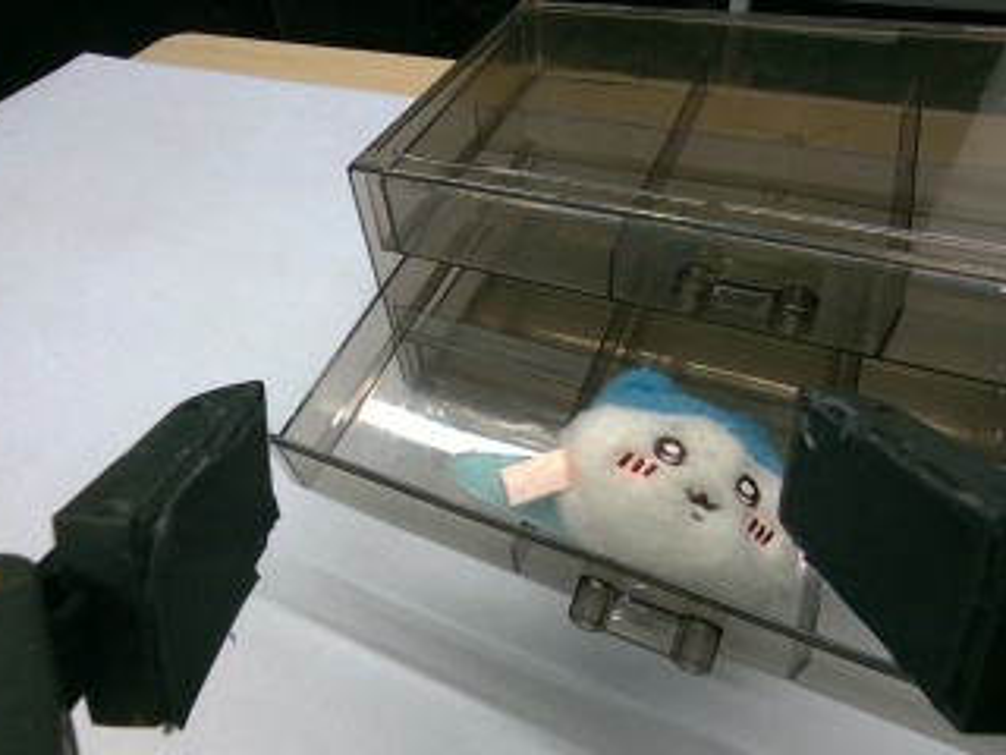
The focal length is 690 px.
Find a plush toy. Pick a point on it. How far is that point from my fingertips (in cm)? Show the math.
Where the fingertips would meet: pixel (521, 416), depth ≈ 11.2 cm
Plush toy: pixel (655, 482), depth ≈ 16.0 cm
Forward = object depth − fingertip depth = 16.0 − 11.2 = 4.8 cm
Right of the fingertips ≈ 3.5 cm
Down from the fingertips ≈ 1.8 cm
Straight-line distance = √(forward² + right² + down²) = √(4.8² + 3.5² + 1.8²) = 6.2 cm
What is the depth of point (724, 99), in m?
0.254
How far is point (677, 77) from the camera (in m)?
0.258
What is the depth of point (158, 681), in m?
0.066
